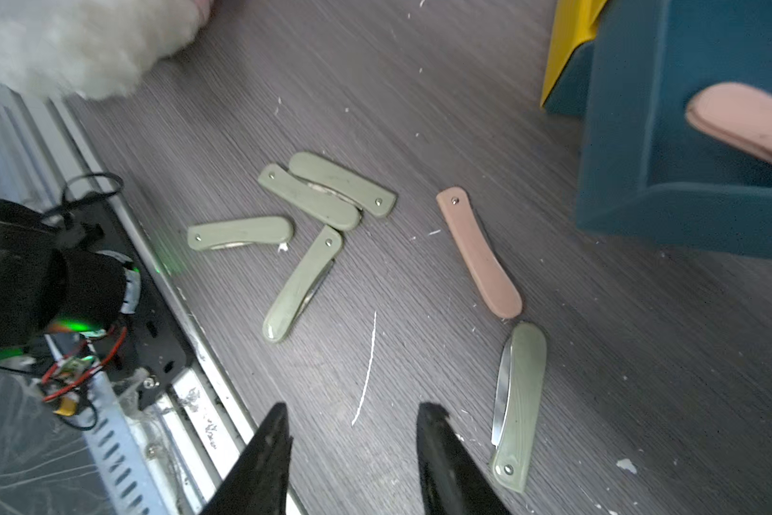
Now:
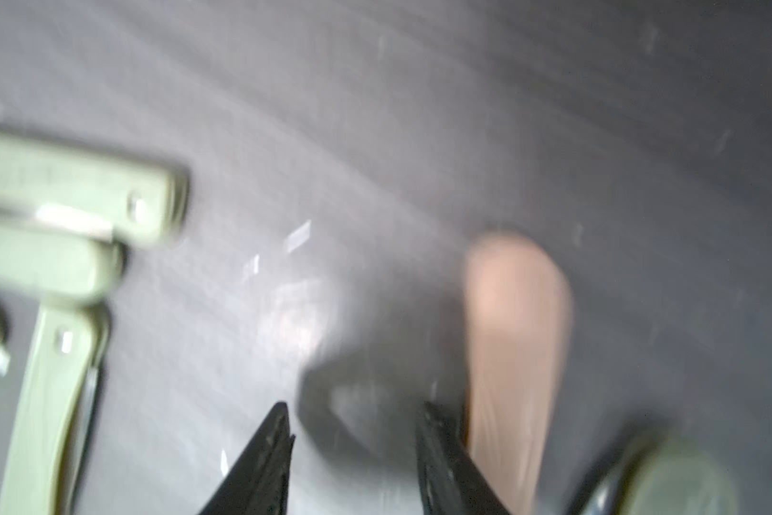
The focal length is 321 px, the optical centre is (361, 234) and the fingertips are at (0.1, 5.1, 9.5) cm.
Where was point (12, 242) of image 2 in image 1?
[322, 199]
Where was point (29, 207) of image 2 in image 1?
[333, 189]
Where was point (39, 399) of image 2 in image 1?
[309, 263]
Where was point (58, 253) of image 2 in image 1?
[342, 208]
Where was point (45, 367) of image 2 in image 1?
[317, 250]
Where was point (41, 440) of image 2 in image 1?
[299, 284]
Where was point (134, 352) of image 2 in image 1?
[351, 258]
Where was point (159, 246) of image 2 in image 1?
[376, 219]
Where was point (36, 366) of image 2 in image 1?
[314, 249]
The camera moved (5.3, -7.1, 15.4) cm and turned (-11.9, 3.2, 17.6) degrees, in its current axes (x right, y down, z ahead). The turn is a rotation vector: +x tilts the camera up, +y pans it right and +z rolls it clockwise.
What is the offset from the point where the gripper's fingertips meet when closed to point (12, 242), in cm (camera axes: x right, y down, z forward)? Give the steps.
In image 1: (322, 199)
Lens distortion: small
Corrected for the turn = (322, 199) rotated by (11.9, -3.2, -17.6) degrees = (282, 147)
Disparity in x = 282 - 12 = 270 px
Pixels from centre = 282 - 361 = -79 px
Depth = (focal length × move right - pixels from centre × move ahead) / disparity = (321 × 5.3 - (-79) × 15.4) / 270 = (1701.3 - (-1216.6)) / 270 = 2917.9 / 270 = 10.8 cm
Right of the camera = (x - centre x) × depth / focal length = (12 - 361) × 10.8 / 321 = -11.7 cm
Down from the camera = (y - centre y) × depth / focal length = (242 - 234) × 10.8 / 321 = 0.3 cm
From the fingertips = (right, down, depth) - fingertips = (-11.7, 0.3, 10.8) - (0.1, 5.1, 9.5) = (-11.8, -4.8, 1.3) cm
Between the fingers? no
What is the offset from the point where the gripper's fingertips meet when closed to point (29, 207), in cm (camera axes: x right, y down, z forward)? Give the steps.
In image 1: (333, 189)
Lens distortion: small
Corrected for the turn = (333, 189) rotated by (11.9, -3.2, -17.6) degrees = (290, 133)
Disparity in x = 290 - 29 = 261 px
Pixels from centre = 290 - 361 = -71 px
Depth = (focal length × move right - pixels from centre × move ahead) / disparity = (321 × 5.3 - (-71) × 15.4) / 261 = (1701.3 - (-1093.4)) / 261 = 2794.7 / 261 = 10.7 cm
Right of the camera = (x - centre x) × depth / focal length = (29 - 361) × 10.7 / 321 = -11.1 cm
Down from the camera = (y - centre y) × depth / focal length = (207 - 234) × 10.7 / 321 = -0.9 cm
From the fingertips = (right, down, depth) - fingertips = (-11.1, -0.9, 10.7) - (0.1, 5.1, 9.5) = (-11.2, -6.0, 1.2) cm
Between the fingers? no
